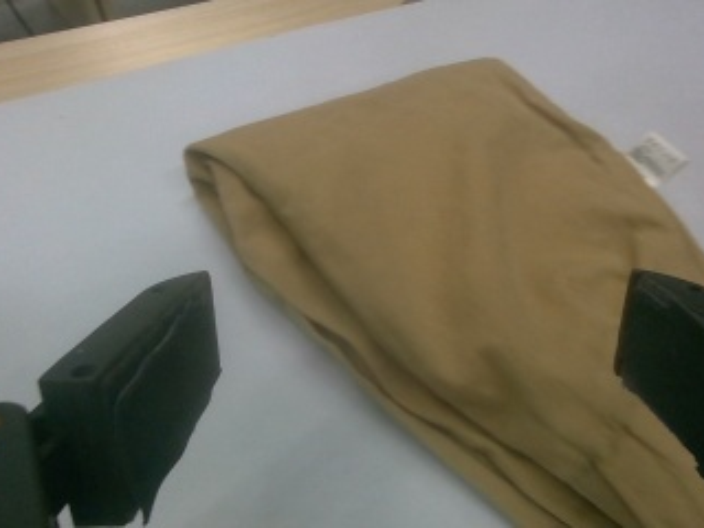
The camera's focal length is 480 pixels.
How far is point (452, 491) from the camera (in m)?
0.152
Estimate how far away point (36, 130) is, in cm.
23.1
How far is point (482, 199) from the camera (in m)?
0.194
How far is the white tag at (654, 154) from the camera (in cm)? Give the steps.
Real span ≈ 2.2 cm
Endpoints: (642, 139), (670, 174)
Span in pixels = sqrt((670 - 642)^2 + (174 - 139)^2) = 45 px
Distance = focal length * real span / span in pixels = 480 * 2.2 / 45 = 23.5 cm
